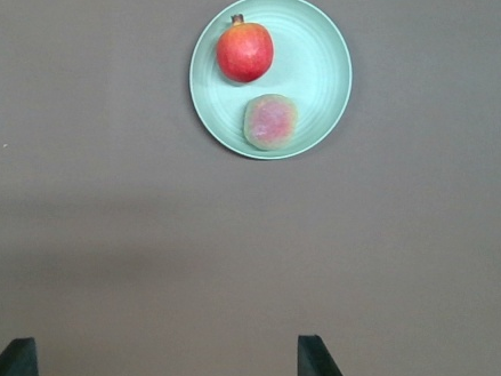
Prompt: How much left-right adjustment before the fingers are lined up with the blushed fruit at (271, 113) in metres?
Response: right: 0.111 meters

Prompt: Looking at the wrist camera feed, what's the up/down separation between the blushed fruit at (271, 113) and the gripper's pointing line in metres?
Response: up: 0.102 meters

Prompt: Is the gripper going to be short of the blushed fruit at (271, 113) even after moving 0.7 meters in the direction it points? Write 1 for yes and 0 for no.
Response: 0

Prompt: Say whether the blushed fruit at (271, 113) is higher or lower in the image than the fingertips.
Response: higher

